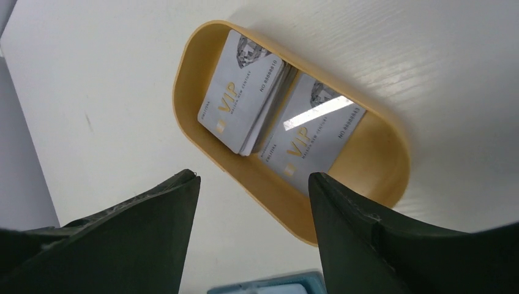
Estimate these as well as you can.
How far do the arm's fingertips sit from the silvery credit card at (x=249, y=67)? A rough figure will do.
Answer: 0.10 metres
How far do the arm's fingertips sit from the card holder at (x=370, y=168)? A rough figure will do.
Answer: 0.09 metres
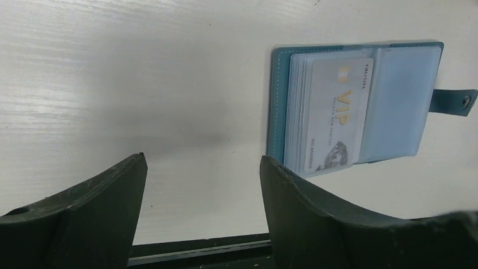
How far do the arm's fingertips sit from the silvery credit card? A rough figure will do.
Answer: 0.12 metres
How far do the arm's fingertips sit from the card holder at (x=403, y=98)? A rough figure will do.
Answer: 0.18 metres
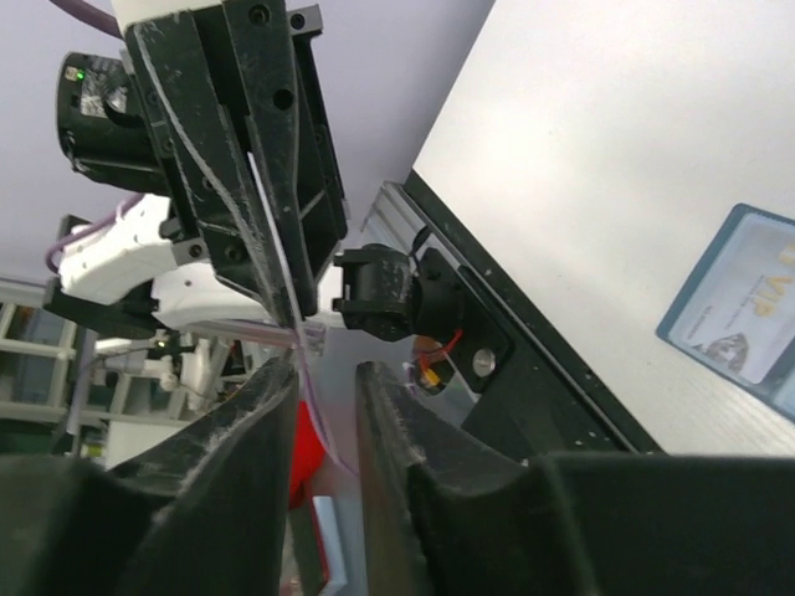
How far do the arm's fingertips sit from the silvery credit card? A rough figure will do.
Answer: 0.31 metres
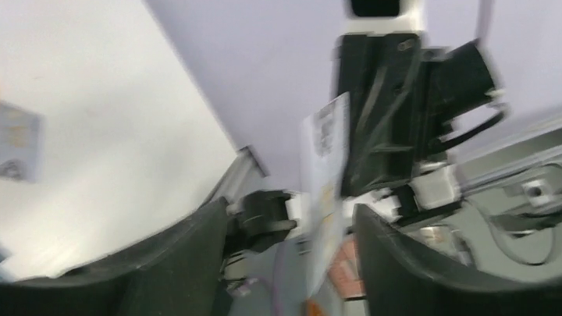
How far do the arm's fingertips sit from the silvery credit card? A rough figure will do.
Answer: 0.36 metres
